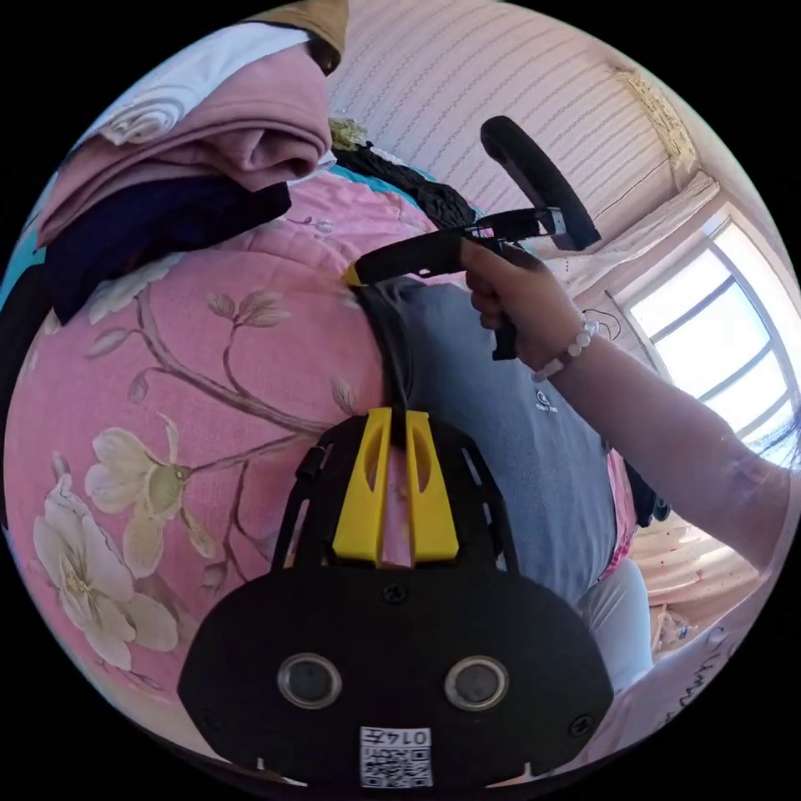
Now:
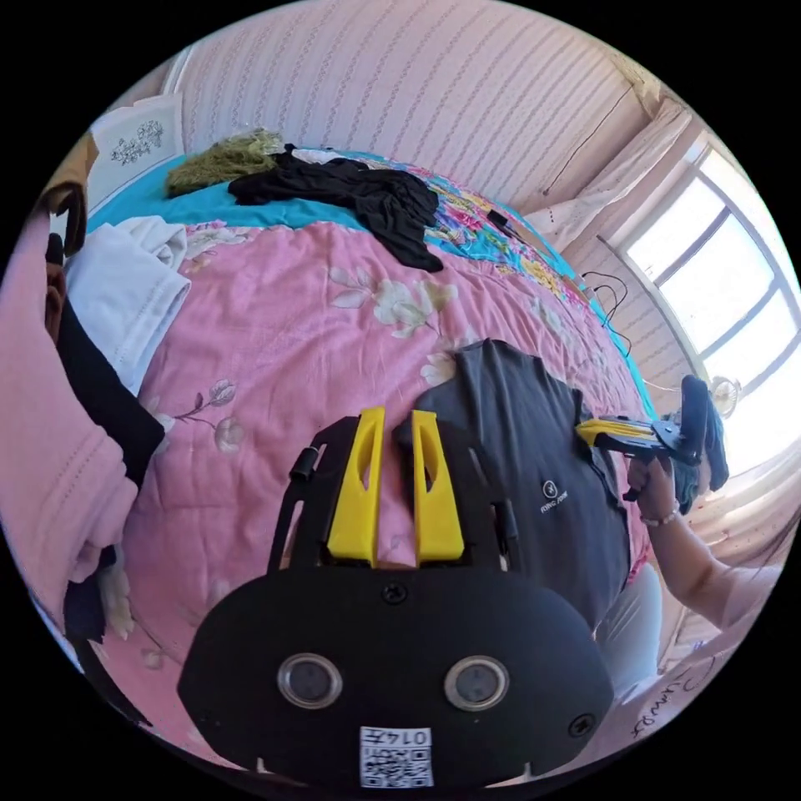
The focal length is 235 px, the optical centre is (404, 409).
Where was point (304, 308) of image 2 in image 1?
[384, 219]
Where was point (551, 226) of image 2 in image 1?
[565, 275]
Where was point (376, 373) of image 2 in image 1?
hidden
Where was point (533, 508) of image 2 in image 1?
[530, 398]
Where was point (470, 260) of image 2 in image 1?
hidden
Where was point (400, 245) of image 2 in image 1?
[445, 227]
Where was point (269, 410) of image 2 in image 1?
[356, 243]
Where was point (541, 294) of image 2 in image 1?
hidden
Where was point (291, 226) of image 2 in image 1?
[372, 188]
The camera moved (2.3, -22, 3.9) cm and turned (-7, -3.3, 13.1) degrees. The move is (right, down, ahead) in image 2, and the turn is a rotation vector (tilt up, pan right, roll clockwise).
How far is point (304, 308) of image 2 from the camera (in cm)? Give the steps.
Match in image 1: (384, 219)
Lens distortion: too large to triangulate
Estimated depth ≈ 23.8 cm
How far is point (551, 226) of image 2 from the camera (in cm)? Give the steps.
Match in image 1: (565, 275)
Lens distortion: too large to triangulate
Estimated depth ≈ 119.8 cm
